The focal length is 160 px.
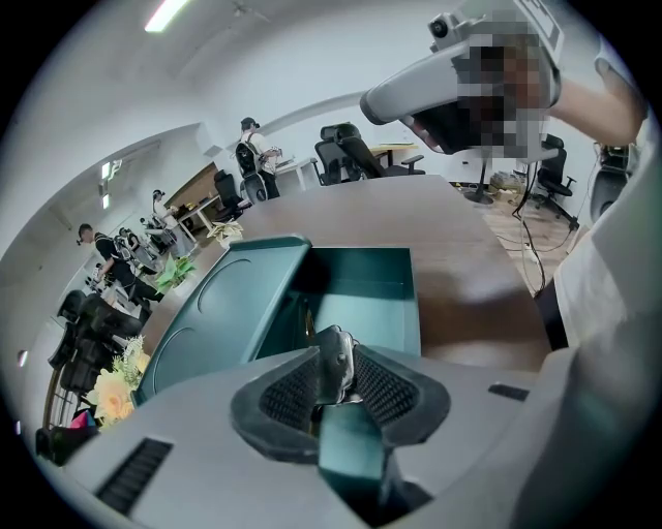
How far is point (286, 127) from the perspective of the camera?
71.19 inches

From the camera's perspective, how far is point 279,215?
0.47 metres

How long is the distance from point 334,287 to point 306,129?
263.1 centimetres

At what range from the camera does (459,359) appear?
10.8 cm

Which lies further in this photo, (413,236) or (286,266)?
(413,236)

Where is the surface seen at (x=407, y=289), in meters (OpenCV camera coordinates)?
(0.076, 0.024, 0.152)

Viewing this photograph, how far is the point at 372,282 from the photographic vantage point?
191mm

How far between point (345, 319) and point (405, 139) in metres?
2.24

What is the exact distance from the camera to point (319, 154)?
1492mm

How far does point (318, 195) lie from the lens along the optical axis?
1.703 feet

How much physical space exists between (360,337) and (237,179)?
3.41 meters

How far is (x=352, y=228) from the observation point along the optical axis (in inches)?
12.11

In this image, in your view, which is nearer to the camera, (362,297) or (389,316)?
(389,316)

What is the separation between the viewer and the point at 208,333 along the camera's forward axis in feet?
0.38

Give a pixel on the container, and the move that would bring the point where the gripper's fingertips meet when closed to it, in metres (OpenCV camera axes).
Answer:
(363, 257), offset (0.025, -0.063, 0.059)

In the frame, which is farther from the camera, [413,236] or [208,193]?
[208,193]

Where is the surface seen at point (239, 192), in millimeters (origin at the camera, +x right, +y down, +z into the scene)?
(-1824, -1440, 2587)

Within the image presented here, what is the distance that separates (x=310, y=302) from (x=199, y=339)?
0.13 meters
